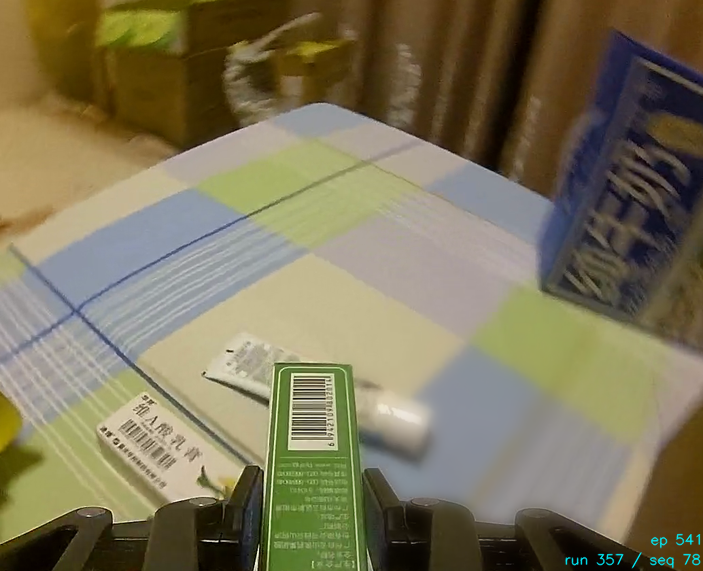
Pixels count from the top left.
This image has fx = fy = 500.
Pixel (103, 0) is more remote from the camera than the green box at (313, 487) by 99.4 centimetres.
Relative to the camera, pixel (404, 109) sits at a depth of 165.3 centimetres.
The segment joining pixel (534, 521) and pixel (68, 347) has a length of 30.8 centimetres.
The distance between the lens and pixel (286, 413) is 13.7 centimetres.
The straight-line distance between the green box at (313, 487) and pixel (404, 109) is 168.0 centimetres.
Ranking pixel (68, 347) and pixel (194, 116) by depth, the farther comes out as pixel (194, 116).
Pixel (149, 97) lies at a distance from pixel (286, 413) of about 119.1 centimetres.
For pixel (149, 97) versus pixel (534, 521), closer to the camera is pixel (534, 521).
